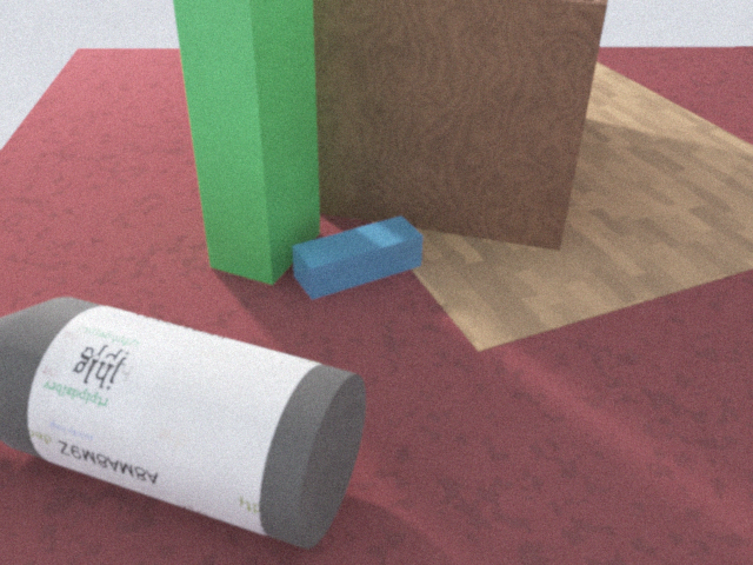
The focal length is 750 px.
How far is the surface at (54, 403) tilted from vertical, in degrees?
around 36°
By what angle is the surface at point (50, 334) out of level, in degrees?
around 13°
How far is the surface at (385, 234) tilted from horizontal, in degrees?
around 0°
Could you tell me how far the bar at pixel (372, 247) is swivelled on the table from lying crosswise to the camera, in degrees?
around 29°
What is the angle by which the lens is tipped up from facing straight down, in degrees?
around 54°
